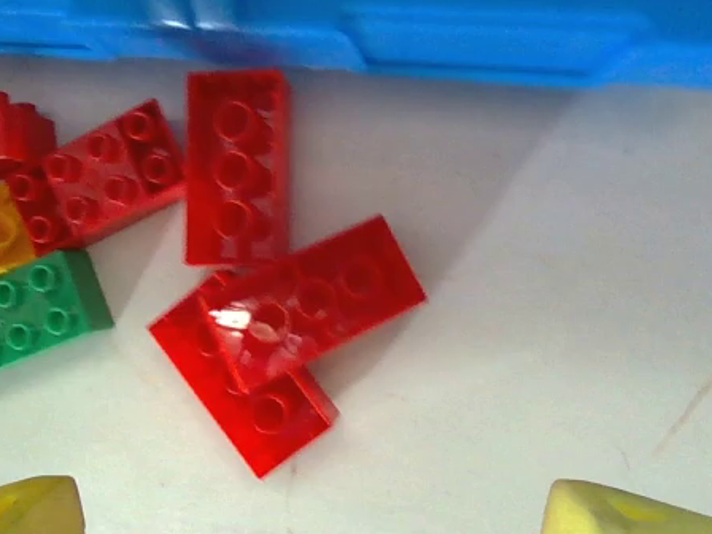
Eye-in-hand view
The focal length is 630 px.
- Tap the red lego at (x=239, y=110) on its right side, camera view. Does the red lego at (x=239, y=110) end up closer or farther, relative to the green brick at (x=27, y=310)?
1. farther
2. closer
- 2
- To carry the red lego at (x=239, y=110) over to the green brick at (x=27, y=310), should the arm head toward the left side of the frame?
1. no
2. yes
- 2
